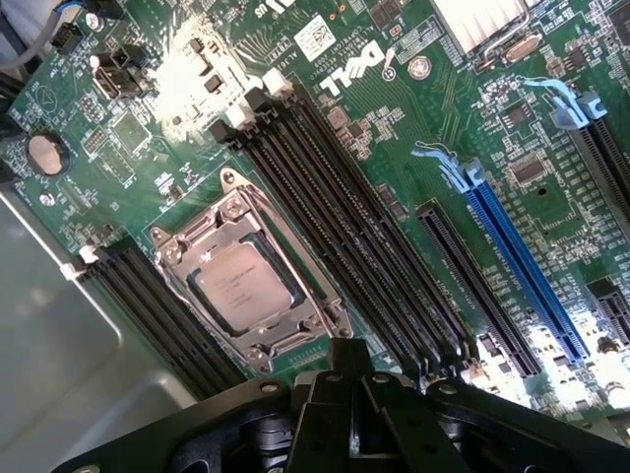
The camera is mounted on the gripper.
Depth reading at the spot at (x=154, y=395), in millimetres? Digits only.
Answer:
232
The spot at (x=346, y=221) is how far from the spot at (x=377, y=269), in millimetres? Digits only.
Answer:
27
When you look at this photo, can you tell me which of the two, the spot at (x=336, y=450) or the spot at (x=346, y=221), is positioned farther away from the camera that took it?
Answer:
spot at (x=346, y=221)
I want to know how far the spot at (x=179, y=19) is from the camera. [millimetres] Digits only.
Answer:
158
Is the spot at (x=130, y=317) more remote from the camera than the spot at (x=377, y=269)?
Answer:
Yes.
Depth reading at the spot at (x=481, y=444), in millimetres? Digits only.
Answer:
92
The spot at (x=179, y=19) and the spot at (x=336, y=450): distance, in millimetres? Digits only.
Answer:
167
